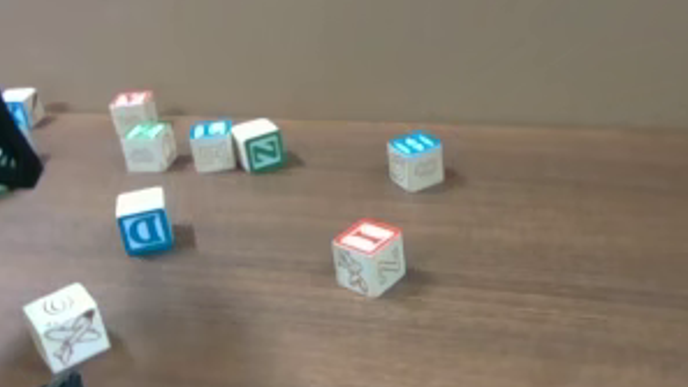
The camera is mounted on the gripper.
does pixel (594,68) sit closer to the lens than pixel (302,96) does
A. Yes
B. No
A
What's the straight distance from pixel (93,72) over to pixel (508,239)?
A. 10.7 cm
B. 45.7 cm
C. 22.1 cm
B
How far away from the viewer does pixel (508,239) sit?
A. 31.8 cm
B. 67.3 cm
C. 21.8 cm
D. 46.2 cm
D
